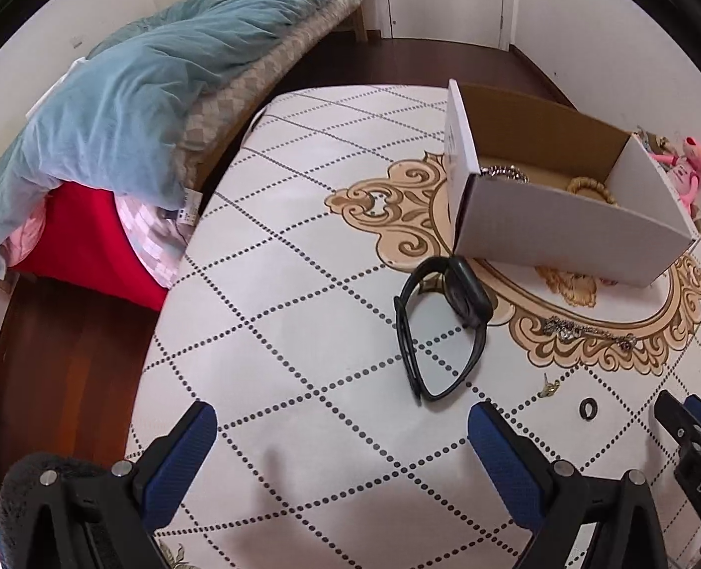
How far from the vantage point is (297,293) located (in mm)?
192

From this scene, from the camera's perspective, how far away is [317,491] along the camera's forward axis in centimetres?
13.2

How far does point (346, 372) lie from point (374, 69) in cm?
171.6

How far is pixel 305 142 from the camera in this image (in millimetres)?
275

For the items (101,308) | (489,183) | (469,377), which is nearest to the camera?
(489,183)

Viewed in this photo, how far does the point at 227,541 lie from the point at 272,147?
1.073 feet

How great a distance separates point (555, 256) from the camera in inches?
6.60

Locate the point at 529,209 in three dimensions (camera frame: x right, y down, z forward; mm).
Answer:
(95, -42, 140)

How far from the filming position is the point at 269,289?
0.196 meters

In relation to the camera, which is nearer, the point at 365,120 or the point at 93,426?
the point at 365,120

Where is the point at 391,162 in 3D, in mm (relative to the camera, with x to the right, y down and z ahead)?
(35, -105, 247)

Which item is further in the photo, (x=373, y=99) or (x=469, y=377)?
(x=373, y=99)

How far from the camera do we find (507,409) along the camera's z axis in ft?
0.468

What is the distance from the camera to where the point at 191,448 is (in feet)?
0.265

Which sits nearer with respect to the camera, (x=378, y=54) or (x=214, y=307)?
(x=214, y=307)

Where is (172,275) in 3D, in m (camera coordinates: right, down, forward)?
(-0.252, -0.018, 0.383)

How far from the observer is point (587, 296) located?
0.553 ft

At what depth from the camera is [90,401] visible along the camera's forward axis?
626mm

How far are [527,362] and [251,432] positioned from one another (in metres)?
0.165

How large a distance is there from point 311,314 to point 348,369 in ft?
0.136

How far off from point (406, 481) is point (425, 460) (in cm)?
1.5

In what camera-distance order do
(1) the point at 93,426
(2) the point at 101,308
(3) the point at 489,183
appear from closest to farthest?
(3) the point at 489,183
(1) the point at 93,426
(2) the point at 101,308

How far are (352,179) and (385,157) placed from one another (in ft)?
0.132
